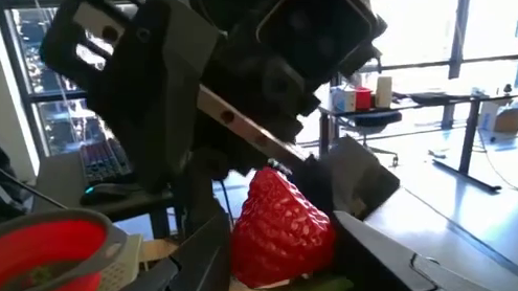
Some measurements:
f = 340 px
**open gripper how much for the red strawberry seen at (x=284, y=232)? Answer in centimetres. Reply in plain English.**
The true width of the red strawberry seen at (x=284, y=232) is 2.7 cm.

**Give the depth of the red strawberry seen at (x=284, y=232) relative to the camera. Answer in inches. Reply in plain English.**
The range from the camera to the red strawberry seen at (x=284, y=232) is 3.5 in.

